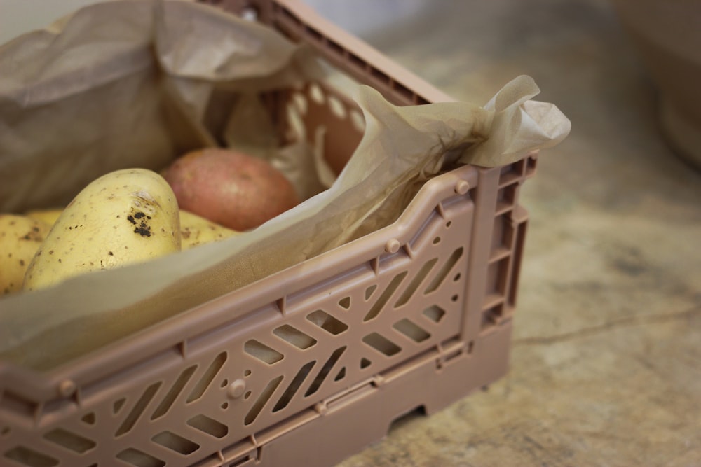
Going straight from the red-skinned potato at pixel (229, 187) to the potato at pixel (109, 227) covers 109mm.
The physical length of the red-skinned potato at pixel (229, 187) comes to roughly 73mm.
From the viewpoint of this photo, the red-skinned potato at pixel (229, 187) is 599mm away.
